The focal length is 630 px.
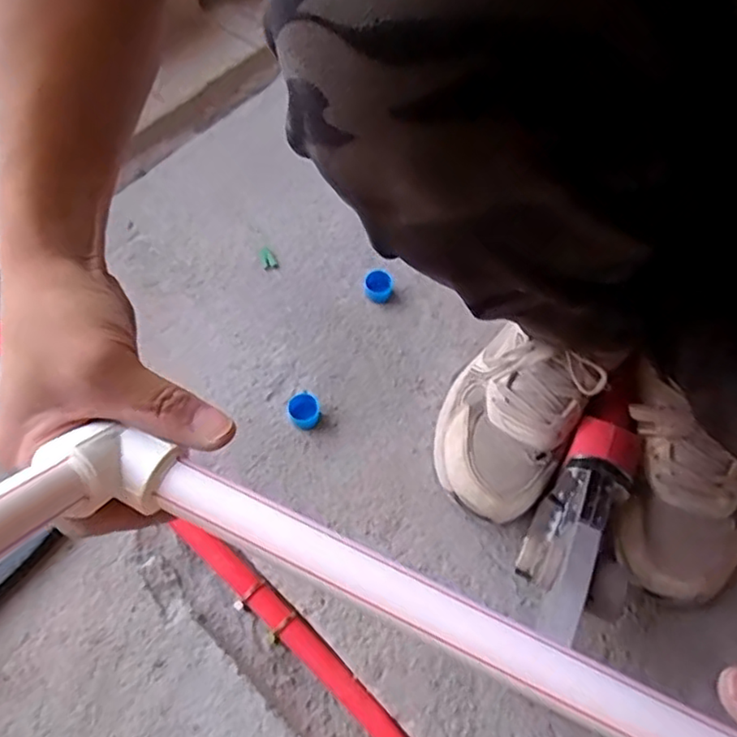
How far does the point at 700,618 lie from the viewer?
1.687 ft

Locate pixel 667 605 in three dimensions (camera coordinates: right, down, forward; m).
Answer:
(0.246, 0.195, 0.520)

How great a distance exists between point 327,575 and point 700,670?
0.376 metres

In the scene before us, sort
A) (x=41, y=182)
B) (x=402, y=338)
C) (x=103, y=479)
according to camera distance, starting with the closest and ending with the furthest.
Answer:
(x=103, y=479)
(x=41, y=182)
(x=402, y=338)

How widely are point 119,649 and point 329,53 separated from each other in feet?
1.525

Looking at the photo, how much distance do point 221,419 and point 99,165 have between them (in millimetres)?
159

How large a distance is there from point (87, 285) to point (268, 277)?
0.375 meters

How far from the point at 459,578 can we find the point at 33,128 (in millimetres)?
432

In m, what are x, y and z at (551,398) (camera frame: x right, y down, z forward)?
(0.150, 0.024, 0.519)

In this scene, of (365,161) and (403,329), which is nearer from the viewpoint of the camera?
(365,161)

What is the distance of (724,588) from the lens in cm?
51.0

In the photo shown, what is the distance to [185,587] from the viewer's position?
1.717 feet

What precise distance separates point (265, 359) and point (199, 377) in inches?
2.56

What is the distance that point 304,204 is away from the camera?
28.14 inches

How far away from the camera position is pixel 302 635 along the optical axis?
50.0cm

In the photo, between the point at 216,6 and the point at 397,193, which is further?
the point at 216,6

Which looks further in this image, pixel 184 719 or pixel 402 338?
pixel 402 338

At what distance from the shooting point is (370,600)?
0.909 ft

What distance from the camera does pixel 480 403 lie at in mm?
543

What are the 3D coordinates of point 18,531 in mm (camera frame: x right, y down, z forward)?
(-131, 61, 237)

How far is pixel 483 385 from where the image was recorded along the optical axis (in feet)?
1.814

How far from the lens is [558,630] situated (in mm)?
414

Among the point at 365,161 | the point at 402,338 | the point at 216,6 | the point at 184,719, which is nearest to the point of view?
the point at 365,161
